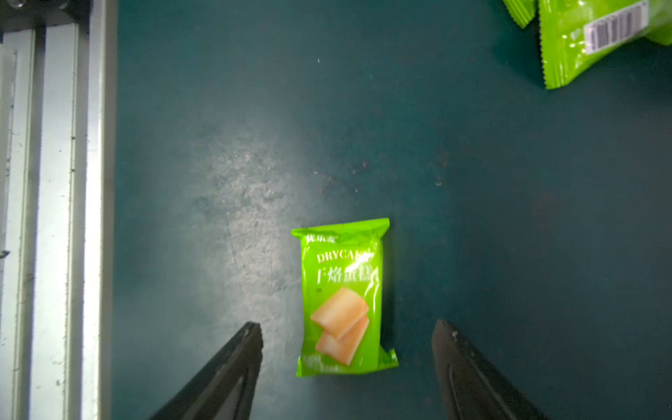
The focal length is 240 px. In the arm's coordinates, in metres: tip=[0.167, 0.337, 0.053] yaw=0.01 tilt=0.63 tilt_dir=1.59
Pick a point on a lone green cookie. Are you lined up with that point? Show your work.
Lone green cookie: at (344, 298)
Where the gripper would land, going straight down: (340, 323)
Gap right in the image ~ 0.002 m
Gap up in the image ~ 0.012 m
Image right, in the arm's axes = (cos(yaw), sin(yaw)) = (cos(0.01), sin(0.01)) = (1.000, 0.010)
Image up, in the arm's axes = (-sin(yaw), cos(yaw)) = (-0.010, 1.000)
Move = gap right * image right + gap up * image up = 0.002 * (1.000, 0.010) + 0.012 * (-0.010, 1.000) = (0.002, 0.012) m
Goal = tip + move = (0.167, 0.337) + (0.002, 0.012) = (0.169, 0.349) m
Distance to move = sqrt(0.002**2 + 0.012**2) = 0.012 m
Lined up (within 0.02 m)? 0.012 < 0.02, so yes
